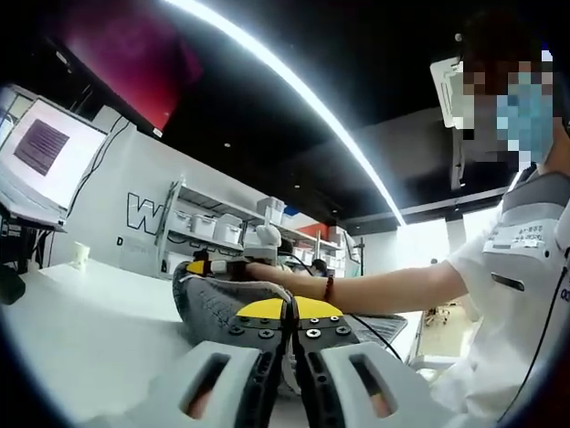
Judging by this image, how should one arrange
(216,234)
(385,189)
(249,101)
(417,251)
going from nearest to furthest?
(249,101), (216,234), (385,189), (417,251)

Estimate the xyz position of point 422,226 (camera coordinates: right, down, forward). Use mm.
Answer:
(4275, 398, 4901)

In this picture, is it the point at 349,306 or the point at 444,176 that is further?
the point at 444,176

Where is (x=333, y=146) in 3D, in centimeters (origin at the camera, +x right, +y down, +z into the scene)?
(79.1, -108.8, 293.3)

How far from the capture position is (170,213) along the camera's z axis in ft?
6.398

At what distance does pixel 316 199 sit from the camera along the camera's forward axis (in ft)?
14.828

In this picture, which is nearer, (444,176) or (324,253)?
(444,176)

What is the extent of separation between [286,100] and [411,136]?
205.6cm

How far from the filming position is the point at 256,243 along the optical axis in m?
0.364

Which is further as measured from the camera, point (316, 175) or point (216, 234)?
point (316, 175)

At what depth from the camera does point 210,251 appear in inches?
116.85

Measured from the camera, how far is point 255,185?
154.01 inches

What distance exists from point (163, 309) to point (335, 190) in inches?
162.42

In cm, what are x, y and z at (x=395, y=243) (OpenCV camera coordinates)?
(343.1, 92.9, 523.1)

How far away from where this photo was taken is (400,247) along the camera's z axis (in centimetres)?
509.9

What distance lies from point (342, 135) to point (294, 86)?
89.5cm

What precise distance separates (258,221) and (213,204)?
905 millimetres

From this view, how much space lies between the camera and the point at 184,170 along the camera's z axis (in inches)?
109.70

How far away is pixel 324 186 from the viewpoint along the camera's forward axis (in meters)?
4.029

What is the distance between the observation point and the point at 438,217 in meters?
4.613

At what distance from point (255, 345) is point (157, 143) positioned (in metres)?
3.306

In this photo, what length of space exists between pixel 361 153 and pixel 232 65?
2024 millimetres

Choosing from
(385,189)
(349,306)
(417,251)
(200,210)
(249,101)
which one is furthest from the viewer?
(417,251)
